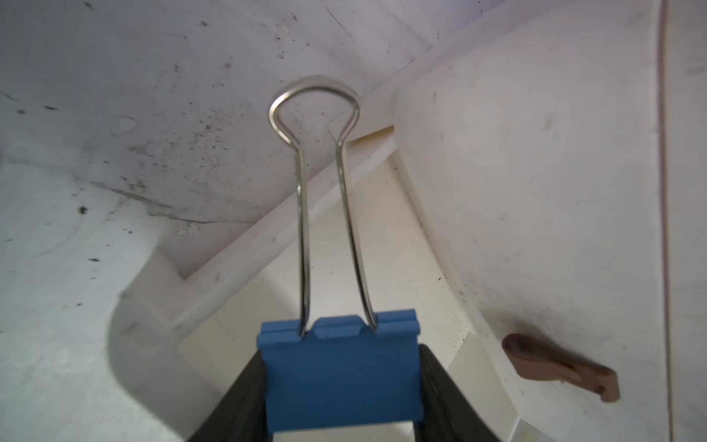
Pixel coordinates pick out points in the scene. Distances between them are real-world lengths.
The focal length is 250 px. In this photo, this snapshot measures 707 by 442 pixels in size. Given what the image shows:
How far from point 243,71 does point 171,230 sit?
96 mm

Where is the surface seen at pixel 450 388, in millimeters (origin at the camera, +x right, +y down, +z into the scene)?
(29, 45, 70)

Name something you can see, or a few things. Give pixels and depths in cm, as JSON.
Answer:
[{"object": "blue binder clip", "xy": [341, 376], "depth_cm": 8.4}]

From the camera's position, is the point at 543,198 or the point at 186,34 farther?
the point at 186,34

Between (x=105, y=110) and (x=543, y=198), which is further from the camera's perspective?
(x=105, y=110)

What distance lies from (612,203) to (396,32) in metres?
0.20

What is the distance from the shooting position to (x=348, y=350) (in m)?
0.09

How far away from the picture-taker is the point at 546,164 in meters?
0.07

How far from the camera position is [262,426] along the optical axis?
80 millimetres

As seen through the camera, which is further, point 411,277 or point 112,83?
point 411,277

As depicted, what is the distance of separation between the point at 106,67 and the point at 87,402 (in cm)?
15.1

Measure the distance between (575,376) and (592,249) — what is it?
0.07 meters

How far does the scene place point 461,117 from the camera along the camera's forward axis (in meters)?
0.09

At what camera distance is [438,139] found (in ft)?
0.32

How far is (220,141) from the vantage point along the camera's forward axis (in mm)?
144

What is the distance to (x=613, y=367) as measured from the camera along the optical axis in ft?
0.32

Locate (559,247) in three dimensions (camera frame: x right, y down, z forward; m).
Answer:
(0.071, 0.009, 0.083)

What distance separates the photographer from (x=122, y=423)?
0.13m
